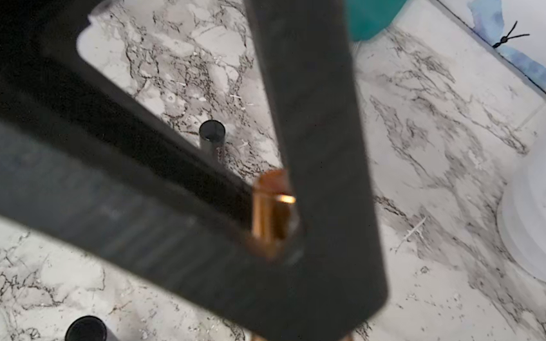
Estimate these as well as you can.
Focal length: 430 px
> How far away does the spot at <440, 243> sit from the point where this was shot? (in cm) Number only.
35.3
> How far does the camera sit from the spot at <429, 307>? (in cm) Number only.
32.4
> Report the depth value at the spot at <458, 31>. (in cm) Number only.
48.9
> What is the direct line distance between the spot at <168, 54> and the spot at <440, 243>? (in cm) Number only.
29.1
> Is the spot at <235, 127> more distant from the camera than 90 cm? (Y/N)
N.
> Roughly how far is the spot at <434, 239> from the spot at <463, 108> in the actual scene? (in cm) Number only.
14.9
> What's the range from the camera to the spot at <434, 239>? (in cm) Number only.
35.4
